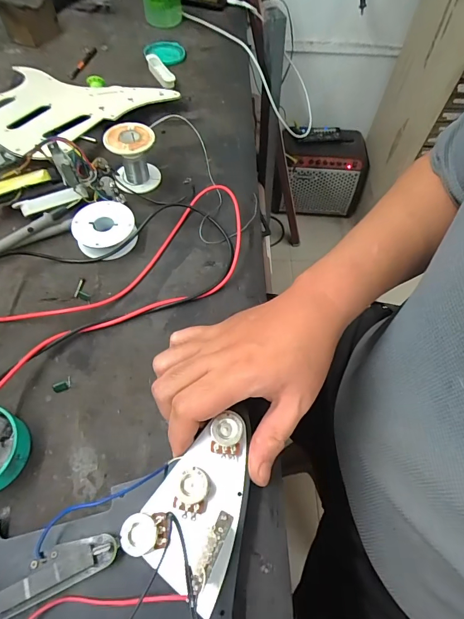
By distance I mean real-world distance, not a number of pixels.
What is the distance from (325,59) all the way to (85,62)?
2.992ft

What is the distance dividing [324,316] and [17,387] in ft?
0.859

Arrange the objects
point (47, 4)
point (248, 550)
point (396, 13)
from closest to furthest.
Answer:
point (248, 550) → point (47, 4) → point (396, 13)

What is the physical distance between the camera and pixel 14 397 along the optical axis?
0.294 meters

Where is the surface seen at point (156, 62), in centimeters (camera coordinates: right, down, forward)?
(-11.5, -37.7, 54.3)

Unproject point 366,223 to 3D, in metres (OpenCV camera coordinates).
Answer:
(0.130, -0.083, 0.344)

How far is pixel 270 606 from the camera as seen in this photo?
233mm

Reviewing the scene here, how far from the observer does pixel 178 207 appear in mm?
390

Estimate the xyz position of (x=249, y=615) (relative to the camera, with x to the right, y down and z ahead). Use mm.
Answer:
(11, 195, 228)

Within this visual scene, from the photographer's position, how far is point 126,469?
27.1 centimetres

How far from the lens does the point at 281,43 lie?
0.696m

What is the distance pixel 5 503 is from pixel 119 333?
15.0cm

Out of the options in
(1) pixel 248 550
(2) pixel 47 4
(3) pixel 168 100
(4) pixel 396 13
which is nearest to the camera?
(1) pixel 248 550

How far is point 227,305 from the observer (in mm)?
350

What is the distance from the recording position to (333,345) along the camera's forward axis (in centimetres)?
28.3

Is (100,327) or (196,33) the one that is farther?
(196,33)

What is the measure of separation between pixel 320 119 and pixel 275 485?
141.6 centimetres

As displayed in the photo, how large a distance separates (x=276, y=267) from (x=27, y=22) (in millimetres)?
985

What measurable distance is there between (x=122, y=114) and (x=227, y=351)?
0.369 metres

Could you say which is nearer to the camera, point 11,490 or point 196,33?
point 11,490

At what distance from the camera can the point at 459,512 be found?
0.247m

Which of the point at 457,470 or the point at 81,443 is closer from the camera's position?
the point at 457,470

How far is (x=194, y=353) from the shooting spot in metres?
0.274
